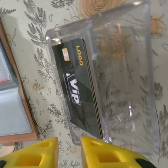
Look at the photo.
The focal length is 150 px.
### What three-part shift, in the hand's frame, reaches the credit cards at column 78, row 85?
Right by 0.3 in, then up by 0.8 in, then forward by 1.8 in

